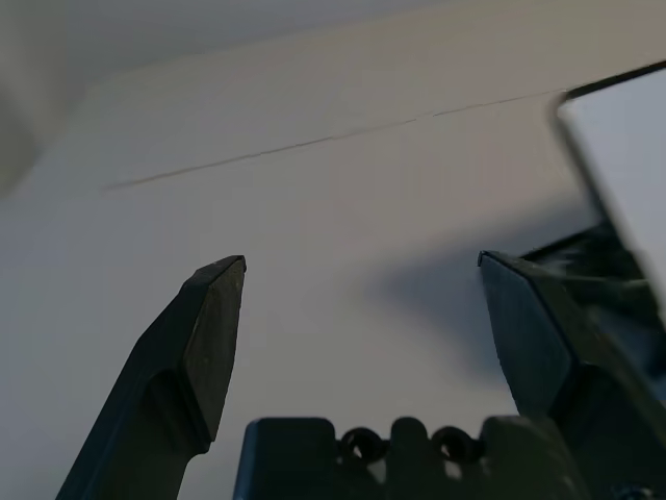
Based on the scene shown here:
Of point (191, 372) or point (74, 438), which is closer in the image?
point (191, 372)

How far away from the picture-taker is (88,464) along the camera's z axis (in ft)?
0.203

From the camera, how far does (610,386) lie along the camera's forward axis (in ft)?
0.238

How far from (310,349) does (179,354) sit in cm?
22.2

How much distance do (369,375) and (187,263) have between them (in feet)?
0.658

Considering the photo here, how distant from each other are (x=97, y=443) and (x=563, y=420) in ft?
0.283

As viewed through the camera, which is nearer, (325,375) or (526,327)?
(526,327)

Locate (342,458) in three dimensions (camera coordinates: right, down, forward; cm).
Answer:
(0.1, 3.0, 5.9)

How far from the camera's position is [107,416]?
2.73 inches

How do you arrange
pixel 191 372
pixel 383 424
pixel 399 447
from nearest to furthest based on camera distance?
pixel 399 447, pixel 191 372, pixel 383 424

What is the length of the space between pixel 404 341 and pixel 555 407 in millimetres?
211

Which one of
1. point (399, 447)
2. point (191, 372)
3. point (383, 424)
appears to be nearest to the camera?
point (399, 447)

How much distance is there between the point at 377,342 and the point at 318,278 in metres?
0.076

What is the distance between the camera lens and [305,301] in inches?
12.92

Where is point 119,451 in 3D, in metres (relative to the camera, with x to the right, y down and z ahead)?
(-0.034, 0.032, 0.065)

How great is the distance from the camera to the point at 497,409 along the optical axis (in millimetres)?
239

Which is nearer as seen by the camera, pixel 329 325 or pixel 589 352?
pixel 589 352

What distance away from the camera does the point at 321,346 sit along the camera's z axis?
298 millimetres

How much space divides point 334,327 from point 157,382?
23.5 cm

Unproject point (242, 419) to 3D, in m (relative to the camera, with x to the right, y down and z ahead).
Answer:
(-0.057, 0.107, 0.262)

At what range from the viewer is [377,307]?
1.025 ft

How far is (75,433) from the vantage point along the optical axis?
0.882ft

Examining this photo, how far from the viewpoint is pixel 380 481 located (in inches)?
2.19
